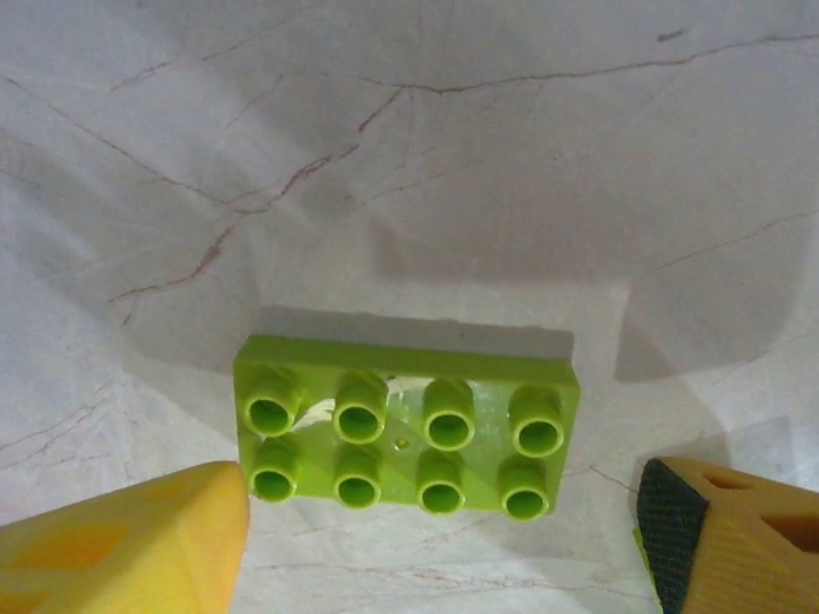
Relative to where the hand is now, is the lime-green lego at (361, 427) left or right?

left

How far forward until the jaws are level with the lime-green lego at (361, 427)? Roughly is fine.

1 cm

